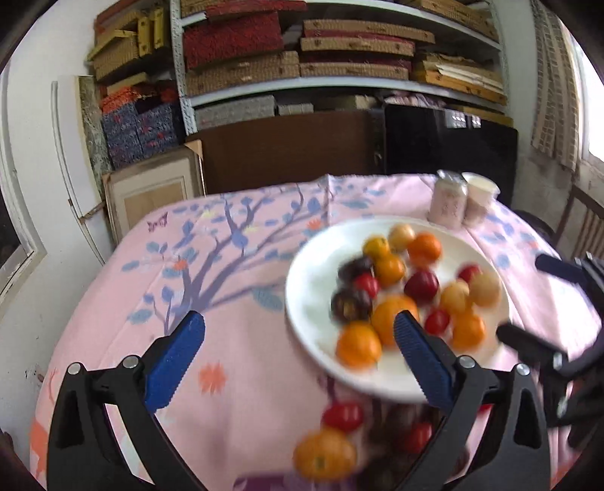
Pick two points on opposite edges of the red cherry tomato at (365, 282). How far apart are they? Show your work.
True size ≈ 2.7 cm
Opposite edges: (357, 276), (378, 291)
Apparent size = sqrt((378 - 357)^2 + (291 - 276)^2) = 26 px
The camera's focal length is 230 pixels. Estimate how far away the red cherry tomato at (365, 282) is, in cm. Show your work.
Depth = focal length * true size / apparent size = 230 * 2.7 / 26 = 23.9 cm
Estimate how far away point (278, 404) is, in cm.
16.3
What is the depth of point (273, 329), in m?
0.230
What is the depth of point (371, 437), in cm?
11.8
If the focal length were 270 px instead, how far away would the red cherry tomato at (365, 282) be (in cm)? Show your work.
Depth = focal length * true size / apparent size = 270 * 2.7 / 26 = 28.0 cm
